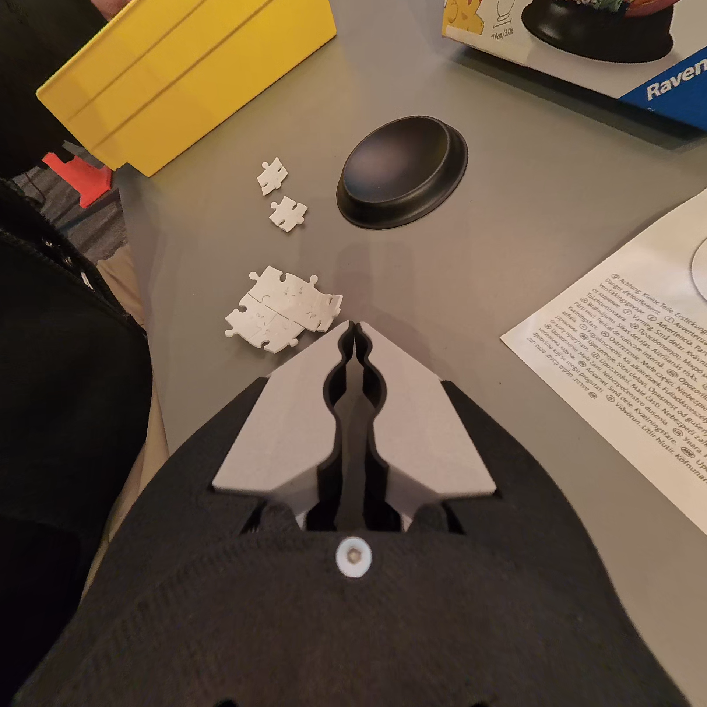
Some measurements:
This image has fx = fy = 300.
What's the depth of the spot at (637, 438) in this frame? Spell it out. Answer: One hundred twelve millimetres.
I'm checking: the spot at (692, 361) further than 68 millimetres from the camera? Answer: Yes.
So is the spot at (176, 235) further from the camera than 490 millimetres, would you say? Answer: No.
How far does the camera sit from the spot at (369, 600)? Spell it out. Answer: Forty-five millimetres.
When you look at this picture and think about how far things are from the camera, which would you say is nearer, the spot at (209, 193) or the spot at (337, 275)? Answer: The spot at (337, 275).
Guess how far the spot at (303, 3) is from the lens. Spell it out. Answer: Two hundred sixty-eight millimetres.
